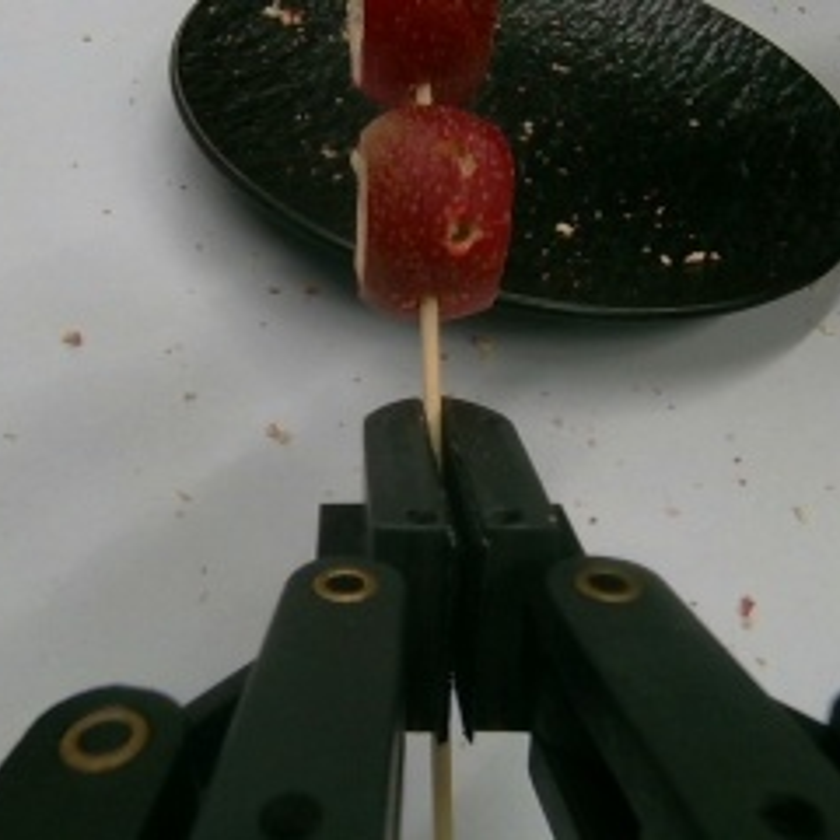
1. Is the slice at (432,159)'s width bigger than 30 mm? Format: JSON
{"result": false}
